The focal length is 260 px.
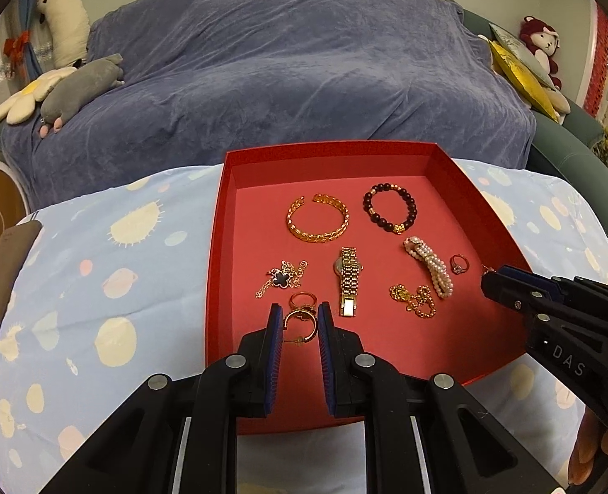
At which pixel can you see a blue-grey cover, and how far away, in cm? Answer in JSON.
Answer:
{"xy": [284, 74], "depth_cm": 61.1}

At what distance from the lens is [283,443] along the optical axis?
0.126 m

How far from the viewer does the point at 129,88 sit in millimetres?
664

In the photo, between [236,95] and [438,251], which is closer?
[438,251]

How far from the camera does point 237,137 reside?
655 millimetres

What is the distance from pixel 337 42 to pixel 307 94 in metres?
0.457

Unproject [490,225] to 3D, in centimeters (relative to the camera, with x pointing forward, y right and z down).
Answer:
(19.3, 17.3, -2.0)

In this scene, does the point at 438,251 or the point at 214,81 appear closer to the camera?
the point at 438,251

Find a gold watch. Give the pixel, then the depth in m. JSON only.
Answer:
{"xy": [350, 279], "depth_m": 0.194}

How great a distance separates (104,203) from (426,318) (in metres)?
0.388

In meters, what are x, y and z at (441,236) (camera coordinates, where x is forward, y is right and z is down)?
(0.231, 0.137, -0.010)

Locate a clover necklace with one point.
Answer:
[281,282]

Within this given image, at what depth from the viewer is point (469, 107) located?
652 mm

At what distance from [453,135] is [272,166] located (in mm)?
751

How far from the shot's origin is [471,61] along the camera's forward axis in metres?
0.793

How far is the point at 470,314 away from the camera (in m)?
0.180

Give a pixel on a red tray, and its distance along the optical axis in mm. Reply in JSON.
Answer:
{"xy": [218, 236], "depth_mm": 181}

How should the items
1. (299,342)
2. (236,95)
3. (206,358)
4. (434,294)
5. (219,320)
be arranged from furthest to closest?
(236,95), (434,294), (299,342), (219,320), (206,358)

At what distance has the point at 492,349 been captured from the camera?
0.158 metres

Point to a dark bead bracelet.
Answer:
[390, 214]

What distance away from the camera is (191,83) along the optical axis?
24.60 inches

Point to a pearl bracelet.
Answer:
[431,264]

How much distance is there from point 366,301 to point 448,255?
99 mm
